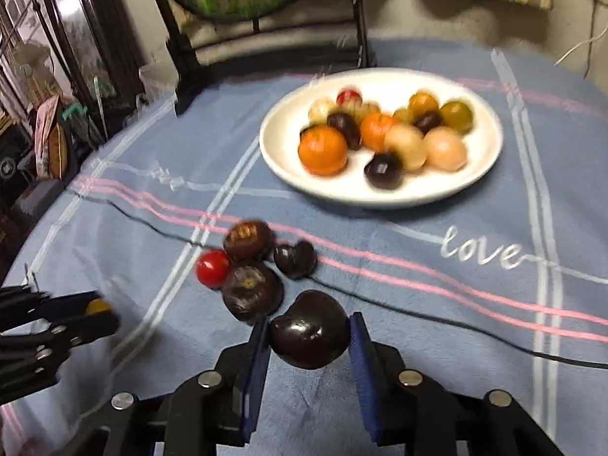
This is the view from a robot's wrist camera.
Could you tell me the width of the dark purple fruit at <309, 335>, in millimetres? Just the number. 31
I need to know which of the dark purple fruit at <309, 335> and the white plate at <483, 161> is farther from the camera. white plate
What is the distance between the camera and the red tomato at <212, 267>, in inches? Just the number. 9.0
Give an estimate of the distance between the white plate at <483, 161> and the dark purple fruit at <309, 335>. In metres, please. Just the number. 0.228
